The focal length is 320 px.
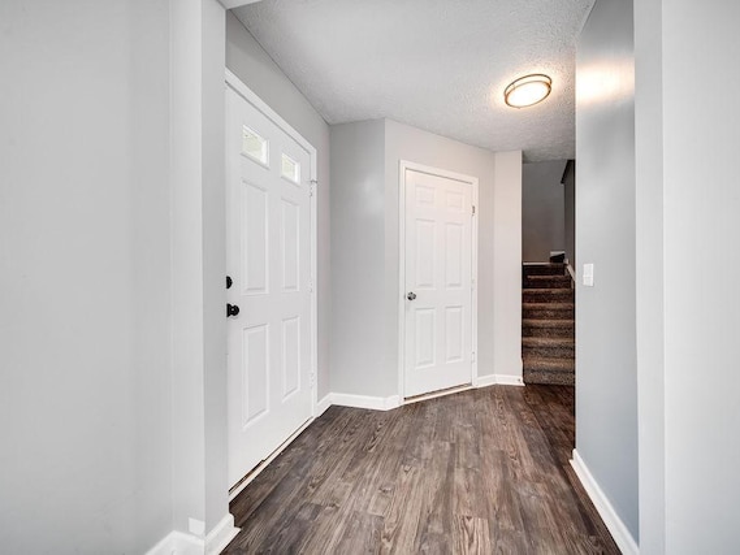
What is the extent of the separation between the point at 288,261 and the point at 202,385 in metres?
1.05

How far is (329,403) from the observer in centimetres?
272

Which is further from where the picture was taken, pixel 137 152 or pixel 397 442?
pixel 397 442

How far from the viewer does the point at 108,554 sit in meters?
1.05

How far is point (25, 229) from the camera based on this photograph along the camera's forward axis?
869mm

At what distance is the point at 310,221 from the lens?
8.05ft

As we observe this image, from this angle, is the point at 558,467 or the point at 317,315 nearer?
the point at 558,467

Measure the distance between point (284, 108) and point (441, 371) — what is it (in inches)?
98.0

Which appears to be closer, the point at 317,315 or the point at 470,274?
the point at 317,315

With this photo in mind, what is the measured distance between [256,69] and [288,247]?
1.04 metres

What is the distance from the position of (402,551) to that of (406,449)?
77 cm

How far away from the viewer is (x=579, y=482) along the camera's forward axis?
160cm

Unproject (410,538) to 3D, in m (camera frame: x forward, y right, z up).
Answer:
(1.31, 0.17, -1.09)

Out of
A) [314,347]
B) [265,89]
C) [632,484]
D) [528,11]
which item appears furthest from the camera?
[314,347]

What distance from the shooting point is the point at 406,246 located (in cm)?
278

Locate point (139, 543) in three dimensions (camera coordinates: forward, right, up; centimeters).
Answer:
(115, -80, -93)

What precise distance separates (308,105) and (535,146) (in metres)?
2.24

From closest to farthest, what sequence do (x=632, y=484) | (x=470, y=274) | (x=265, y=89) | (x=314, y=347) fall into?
(x=632, y=484) → (x=265, y=89) → (x=314, y=347) → (x=470, y=274)

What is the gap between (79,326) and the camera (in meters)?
0.99

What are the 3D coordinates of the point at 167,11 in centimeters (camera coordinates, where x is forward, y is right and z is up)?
(126, -78, 103)

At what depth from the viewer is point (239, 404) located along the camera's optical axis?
5.51 feet

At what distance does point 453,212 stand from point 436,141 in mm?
678

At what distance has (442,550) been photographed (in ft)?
4.08
